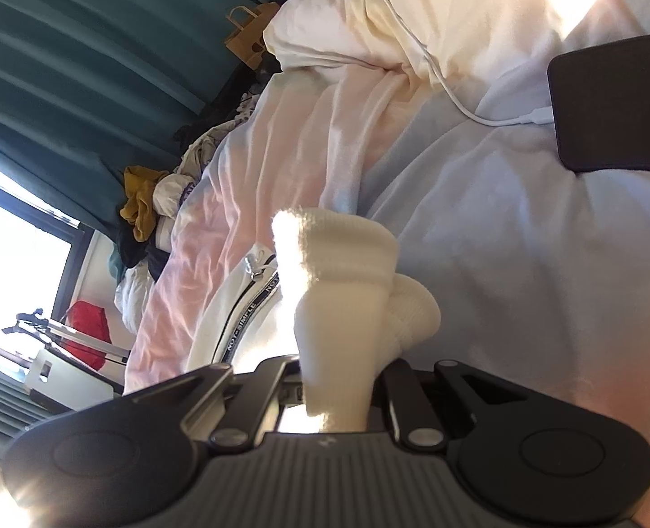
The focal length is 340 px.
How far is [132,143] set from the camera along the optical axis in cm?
127.1

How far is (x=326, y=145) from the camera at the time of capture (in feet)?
1.050

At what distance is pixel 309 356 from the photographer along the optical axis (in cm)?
9.2

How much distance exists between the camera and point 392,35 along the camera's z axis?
0.950 ft

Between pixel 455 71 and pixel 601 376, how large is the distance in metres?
0.248

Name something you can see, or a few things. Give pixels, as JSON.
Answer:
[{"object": "dark tablet", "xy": [620, 103]}, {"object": "white cable", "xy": [458, 103]}]

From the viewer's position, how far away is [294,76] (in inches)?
18.18

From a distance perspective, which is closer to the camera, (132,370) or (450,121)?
(450,121)

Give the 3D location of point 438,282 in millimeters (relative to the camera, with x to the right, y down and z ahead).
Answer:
(66, 10, 188)

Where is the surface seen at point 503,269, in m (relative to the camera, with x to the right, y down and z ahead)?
(0.095, 0.003, 0.161)

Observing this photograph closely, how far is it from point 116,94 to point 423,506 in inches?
66.94

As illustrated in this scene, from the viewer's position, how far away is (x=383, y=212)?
23.8cm

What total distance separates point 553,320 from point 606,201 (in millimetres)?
72

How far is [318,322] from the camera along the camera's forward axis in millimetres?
93

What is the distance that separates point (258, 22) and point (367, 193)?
132.8 cm

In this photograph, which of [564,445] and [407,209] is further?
[407,209]

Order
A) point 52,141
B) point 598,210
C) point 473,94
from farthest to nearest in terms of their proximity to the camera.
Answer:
1. point 52,141
2. point 473,94
3. point 598,210

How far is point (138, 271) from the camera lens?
1119 mm
